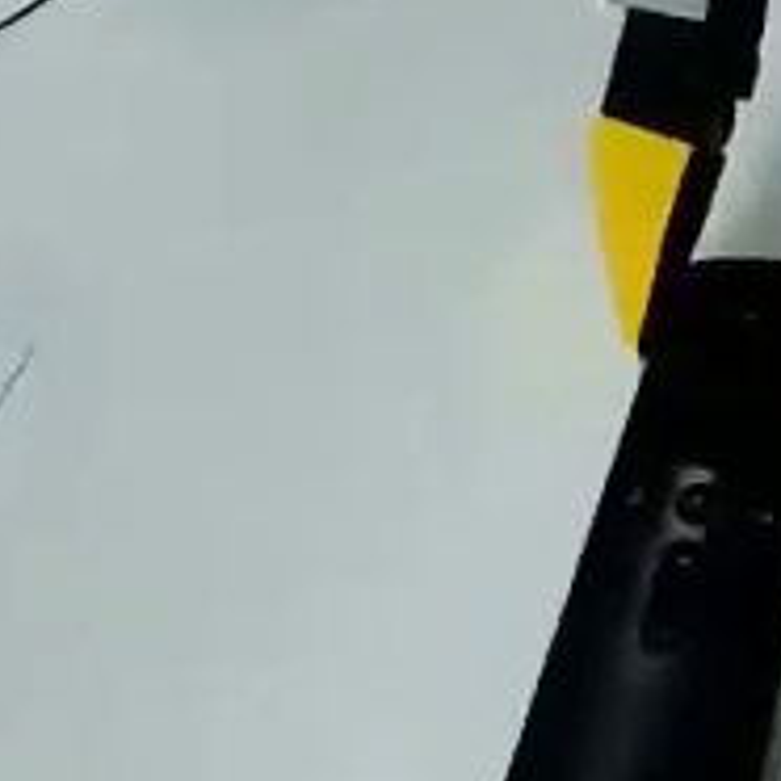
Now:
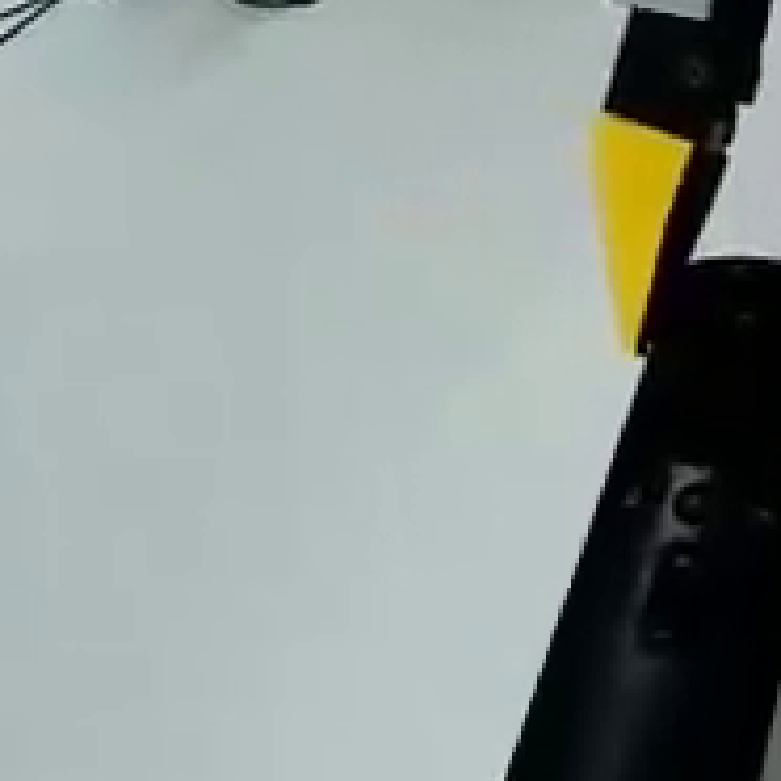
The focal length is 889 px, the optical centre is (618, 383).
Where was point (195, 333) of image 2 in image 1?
[575, 253]
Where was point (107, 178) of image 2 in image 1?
[327, 84]
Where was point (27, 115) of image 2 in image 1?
[166, 31]
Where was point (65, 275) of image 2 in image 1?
[316, 191]
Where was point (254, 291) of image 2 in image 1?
hidden
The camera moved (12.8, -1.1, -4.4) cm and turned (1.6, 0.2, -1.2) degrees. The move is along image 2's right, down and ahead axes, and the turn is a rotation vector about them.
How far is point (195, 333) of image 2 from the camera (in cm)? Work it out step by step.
Same point in image 1: (575, 253)
Lens distortion: too large to triangulate
Depth: about 26.7 cm
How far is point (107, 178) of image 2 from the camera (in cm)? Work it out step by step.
Same point in image 1: (327, 84)
Lens distortion: too large to triangulate
Depth: about 35.0 cm
